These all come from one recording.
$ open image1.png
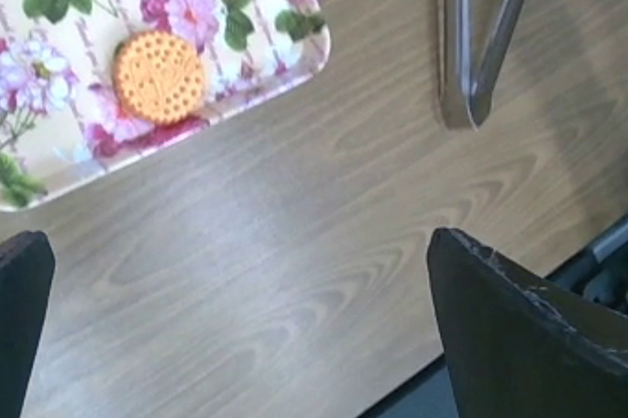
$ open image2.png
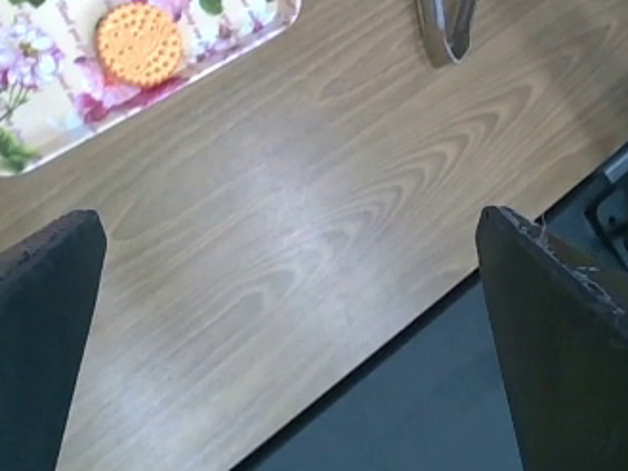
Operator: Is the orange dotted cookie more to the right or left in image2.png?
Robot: left
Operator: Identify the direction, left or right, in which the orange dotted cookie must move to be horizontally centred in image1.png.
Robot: right
